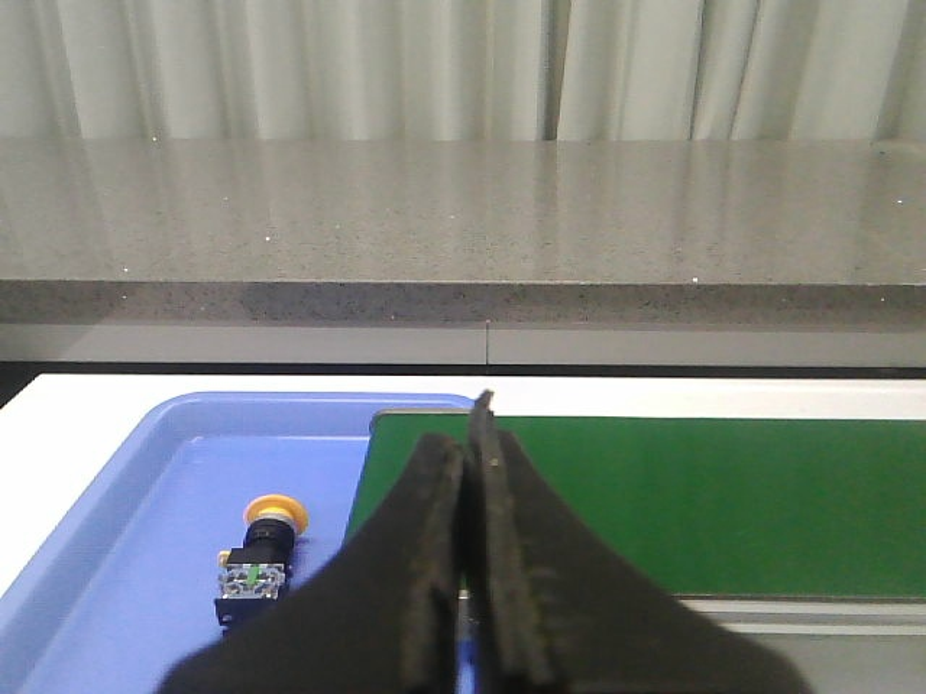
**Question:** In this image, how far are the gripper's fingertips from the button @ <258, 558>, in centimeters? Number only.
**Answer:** 32.1

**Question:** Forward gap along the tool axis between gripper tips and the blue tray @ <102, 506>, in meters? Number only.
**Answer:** 0.291

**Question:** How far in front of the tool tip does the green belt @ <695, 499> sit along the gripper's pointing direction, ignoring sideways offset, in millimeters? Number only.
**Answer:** 229

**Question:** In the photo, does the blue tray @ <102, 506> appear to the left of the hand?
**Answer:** yes

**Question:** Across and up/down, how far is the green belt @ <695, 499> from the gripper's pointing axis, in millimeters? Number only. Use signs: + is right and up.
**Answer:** [128, -155]

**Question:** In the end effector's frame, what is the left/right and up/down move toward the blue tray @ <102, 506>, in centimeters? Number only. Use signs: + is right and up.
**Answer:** [-22.5, -20.0]

